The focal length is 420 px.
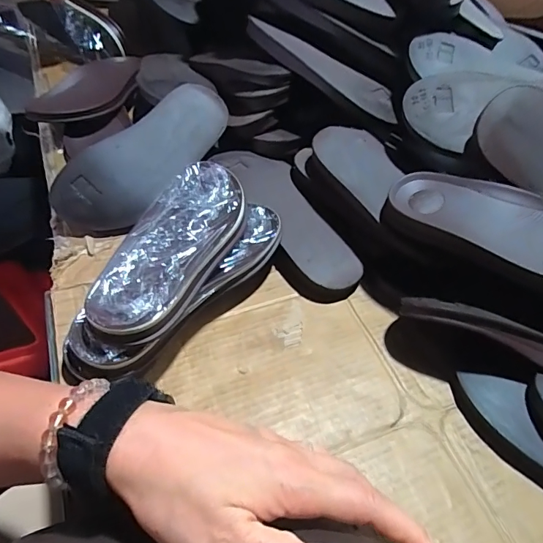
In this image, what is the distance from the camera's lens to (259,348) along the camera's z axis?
1.183 feet

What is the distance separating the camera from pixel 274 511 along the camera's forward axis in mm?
195

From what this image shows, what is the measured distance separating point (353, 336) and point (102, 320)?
0.208 m

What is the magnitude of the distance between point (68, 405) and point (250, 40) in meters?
0.455

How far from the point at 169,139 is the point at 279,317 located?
0.224 meters

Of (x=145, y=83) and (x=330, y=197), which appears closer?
(x=330, y=197)

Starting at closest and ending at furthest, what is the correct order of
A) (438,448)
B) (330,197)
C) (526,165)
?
(438,448)
(526,165)
(330,197)

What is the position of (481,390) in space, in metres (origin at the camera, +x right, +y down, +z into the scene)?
(0.167, 0.095, 0.326)

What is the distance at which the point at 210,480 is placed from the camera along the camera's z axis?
19.2 cm

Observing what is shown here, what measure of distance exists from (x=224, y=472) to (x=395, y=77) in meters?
0.434

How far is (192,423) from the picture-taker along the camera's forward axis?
0.219 metres

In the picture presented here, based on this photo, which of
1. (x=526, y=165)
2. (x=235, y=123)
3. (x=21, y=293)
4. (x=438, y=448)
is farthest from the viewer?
(x=21, y=293)

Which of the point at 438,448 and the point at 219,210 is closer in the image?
the point at 438,448

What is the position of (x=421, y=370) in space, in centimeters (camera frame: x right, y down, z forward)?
(12.7, 8.4, 35.0)

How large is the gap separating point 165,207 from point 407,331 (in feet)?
0.801

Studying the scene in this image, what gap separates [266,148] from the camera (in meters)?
0.477

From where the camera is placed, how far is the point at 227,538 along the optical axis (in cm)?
17.7

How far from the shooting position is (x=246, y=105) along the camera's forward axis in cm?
46.7

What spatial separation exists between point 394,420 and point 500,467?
0.265 ft

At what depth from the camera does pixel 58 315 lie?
370mm

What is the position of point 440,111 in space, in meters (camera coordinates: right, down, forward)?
(0.156, -0.146, 0.385)

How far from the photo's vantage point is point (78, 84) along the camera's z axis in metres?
0.553

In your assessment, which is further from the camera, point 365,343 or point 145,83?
point 145,83
